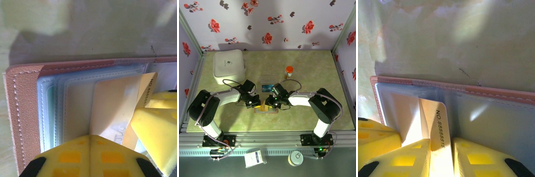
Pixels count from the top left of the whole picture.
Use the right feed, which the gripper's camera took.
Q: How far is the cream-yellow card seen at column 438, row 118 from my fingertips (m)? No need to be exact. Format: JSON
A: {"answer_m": 0.02}
